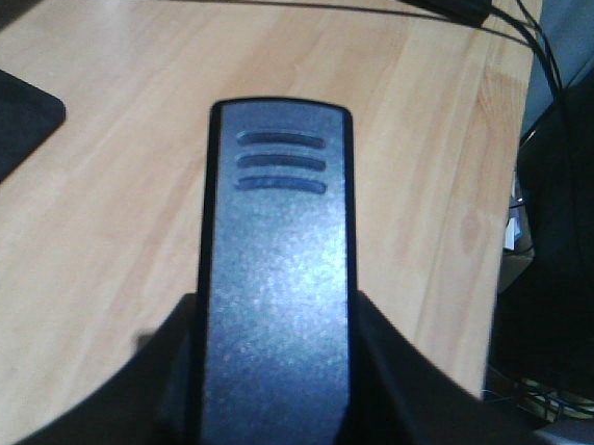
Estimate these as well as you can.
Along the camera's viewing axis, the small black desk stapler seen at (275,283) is 3.9 inches out.
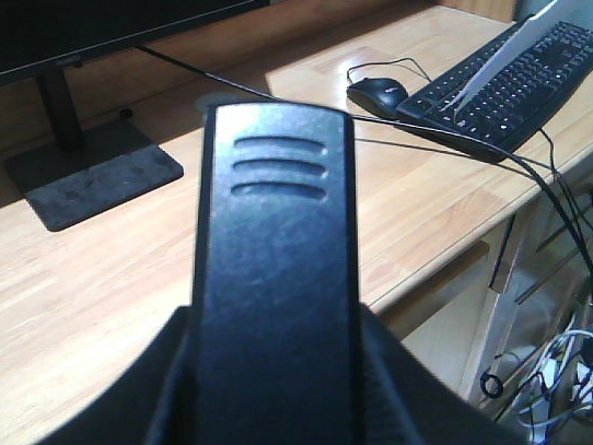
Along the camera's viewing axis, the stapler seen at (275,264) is 4.0 inches out.
